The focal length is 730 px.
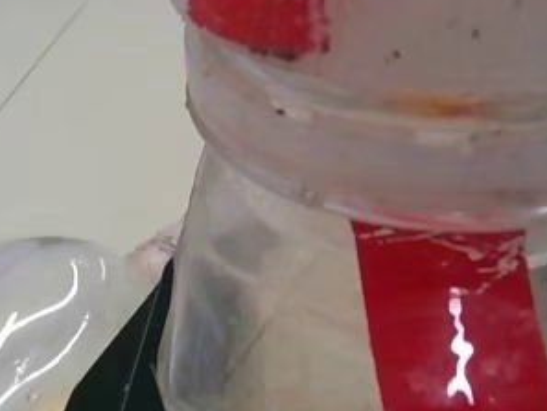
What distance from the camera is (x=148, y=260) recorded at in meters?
0.216

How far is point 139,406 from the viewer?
6.6cm

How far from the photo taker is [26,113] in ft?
1.298

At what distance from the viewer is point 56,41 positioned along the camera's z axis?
462mm

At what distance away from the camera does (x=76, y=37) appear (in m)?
0.464

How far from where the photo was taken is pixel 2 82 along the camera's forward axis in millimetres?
427

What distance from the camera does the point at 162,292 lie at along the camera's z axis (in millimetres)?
74

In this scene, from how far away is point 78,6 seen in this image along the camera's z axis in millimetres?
508

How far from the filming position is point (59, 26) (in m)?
0.480
